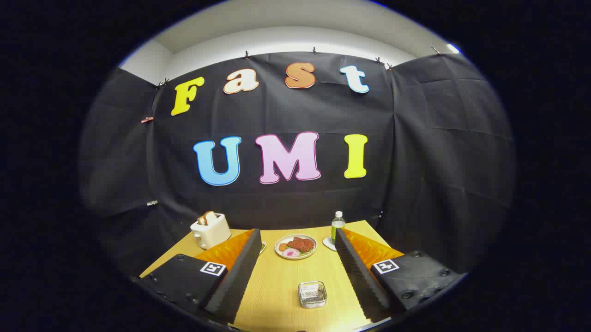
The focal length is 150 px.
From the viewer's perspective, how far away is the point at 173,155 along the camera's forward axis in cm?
76.6

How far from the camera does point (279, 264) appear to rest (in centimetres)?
52.3

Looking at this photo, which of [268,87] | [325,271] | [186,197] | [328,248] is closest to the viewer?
[325,271]

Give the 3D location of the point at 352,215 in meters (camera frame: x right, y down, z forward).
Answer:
(0.348, 0.319, 0.893)

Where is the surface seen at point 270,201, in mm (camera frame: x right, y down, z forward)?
(-161, 195, 848)

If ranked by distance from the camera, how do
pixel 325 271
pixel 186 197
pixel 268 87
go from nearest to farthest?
pixel 325 271 < pixel 268 87 < pixel 186 197

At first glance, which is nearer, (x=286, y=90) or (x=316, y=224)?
(x=286, y=90)

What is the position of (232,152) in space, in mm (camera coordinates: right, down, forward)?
(-368, -127, 784)

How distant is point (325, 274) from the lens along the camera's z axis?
1.443ft

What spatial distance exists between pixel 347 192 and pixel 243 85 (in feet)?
3.174

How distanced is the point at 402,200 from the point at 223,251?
40.01 inches

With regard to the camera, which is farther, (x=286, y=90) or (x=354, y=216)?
(x=354, y=216)

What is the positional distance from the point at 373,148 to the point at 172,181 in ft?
4.469

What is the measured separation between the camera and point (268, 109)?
74.8 cm

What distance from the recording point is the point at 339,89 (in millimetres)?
743

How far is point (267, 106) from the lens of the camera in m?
0.745

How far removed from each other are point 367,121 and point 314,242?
82.1 centimetres

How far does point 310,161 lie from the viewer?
81.1 cm

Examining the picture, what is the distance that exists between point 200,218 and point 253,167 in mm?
445

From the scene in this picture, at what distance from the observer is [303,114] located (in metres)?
0.765

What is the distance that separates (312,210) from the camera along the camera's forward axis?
869 millimetres

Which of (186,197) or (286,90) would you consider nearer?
(286,90)

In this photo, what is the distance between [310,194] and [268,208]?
0.265 m
